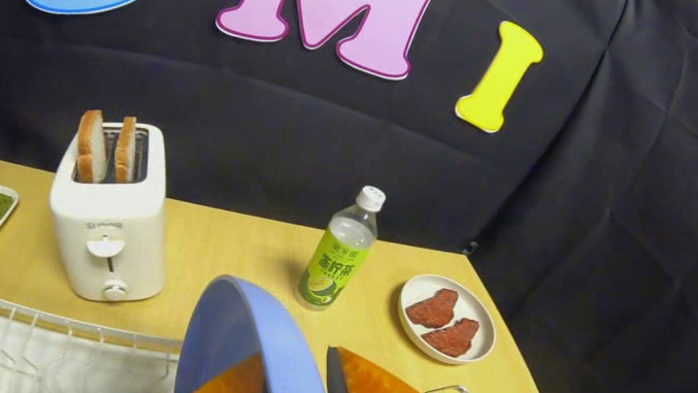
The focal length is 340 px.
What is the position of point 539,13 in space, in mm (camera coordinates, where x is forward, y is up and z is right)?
(565, 480, 451)

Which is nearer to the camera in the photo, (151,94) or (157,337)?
(157,337)

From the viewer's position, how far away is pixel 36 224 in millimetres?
325

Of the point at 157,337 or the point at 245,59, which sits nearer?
the point at 157,337

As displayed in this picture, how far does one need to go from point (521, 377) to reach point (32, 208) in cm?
87.2

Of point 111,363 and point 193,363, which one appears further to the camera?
point 111,363

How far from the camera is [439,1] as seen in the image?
0.498 m

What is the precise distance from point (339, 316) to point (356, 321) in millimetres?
26

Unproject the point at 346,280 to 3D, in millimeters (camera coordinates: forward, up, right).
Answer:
(409, -119, -1)

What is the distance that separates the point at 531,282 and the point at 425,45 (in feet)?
2.590

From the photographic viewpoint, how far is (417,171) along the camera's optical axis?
0.725 metres

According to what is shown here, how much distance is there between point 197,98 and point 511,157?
75.0 centimetres

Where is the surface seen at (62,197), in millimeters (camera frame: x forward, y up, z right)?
(219, 4, -251)

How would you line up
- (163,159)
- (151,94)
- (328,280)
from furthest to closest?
(151,94) → (328,280) → (163,159)

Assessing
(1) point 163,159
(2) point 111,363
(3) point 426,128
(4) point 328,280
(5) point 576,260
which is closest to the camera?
(2) point 111,363

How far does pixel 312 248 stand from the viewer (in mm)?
554

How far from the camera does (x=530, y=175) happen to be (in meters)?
0.911

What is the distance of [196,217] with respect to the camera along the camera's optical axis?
50.5 centimetres

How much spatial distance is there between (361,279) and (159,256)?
12.84 inches

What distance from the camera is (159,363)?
10.41 inches

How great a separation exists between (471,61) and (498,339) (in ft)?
1.999

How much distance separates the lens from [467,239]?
0.977m

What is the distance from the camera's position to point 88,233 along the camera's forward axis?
23.3 centimetres
